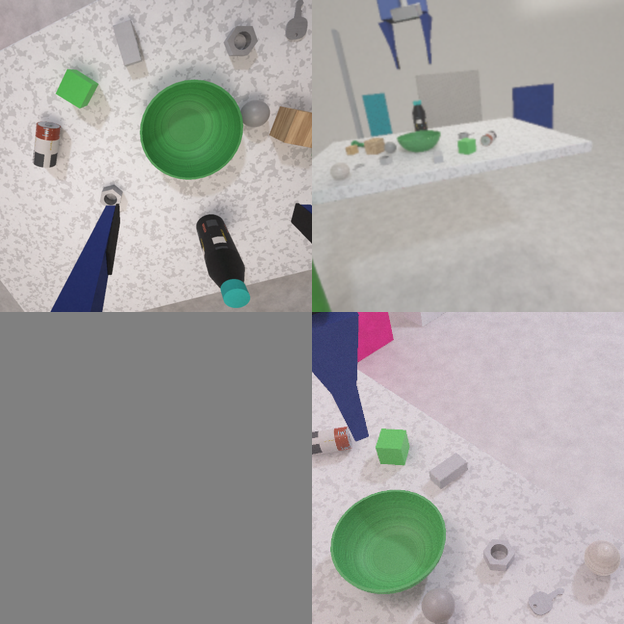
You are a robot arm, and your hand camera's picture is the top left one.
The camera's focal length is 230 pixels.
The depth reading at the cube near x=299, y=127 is thirty centimetres.
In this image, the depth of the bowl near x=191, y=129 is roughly thirty-four centimetres.
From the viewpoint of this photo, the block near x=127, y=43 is twenty-eight centimetres away.
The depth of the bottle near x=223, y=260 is thirty centimetres.
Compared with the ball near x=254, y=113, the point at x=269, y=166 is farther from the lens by six centimetres.
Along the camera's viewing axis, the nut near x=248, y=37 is twenty-nine centimetres out.
